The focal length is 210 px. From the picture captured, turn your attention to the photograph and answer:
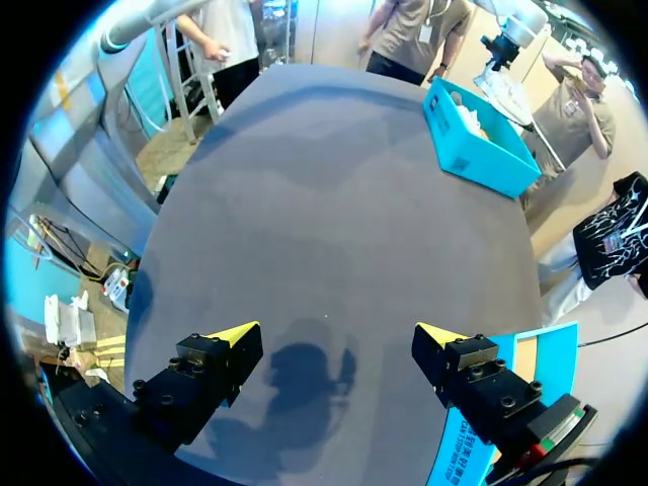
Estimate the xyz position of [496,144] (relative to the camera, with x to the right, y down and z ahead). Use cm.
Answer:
(59.5, -39.4, 56.4)

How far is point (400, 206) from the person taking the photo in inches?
16.33

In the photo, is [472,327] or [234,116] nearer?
[472,327]

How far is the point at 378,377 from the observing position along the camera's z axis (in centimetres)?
28.9

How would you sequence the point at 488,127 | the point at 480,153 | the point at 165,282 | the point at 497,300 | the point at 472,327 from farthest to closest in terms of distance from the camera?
the point at 488,127, the point at 480,153, the point at 497,300, the point at 472,327, the point at 165,282

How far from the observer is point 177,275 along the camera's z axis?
12.09 inches

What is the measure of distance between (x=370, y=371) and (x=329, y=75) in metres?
0.949

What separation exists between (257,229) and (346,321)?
0.719 feet

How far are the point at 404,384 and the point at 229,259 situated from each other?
0.362 metres

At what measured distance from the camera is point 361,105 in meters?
0.554

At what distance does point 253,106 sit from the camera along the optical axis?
19.95 inches

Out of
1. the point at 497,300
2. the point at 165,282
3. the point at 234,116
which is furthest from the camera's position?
the point at 234,116

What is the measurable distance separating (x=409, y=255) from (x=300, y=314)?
21.7cm

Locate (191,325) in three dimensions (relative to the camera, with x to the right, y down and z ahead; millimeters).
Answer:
(-247, 129, 281)

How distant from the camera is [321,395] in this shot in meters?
0.270

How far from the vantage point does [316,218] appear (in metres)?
0.382

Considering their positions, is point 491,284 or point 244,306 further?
point 491,284

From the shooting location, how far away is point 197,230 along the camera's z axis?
34.5 cm

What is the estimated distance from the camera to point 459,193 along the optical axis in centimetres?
45.6

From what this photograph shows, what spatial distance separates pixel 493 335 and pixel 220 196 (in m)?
0.633

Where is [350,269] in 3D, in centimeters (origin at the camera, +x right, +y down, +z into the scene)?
(2.1, 3.4, 35.3)

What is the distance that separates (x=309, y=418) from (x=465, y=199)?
56.4cm

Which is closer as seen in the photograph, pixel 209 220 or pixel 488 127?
pixel 209 220
